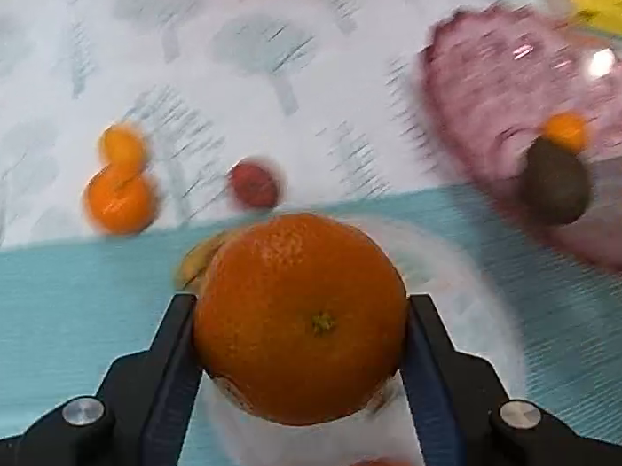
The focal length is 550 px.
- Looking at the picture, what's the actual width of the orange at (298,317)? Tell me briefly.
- The real-world width of the orange at (298,317) is close to 42mm.
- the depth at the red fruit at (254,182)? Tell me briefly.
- From where the picture was taken, the red fruit at (254,182) is about 349mm away.
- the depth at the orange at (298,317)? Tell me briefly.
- The range from the camera to the orange at (298,317) is 97mm.
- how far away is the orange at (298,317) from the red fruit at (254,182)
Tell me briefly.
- The red fruit at (254,182) and the orange at (298,317) sit about 254mm from each other.
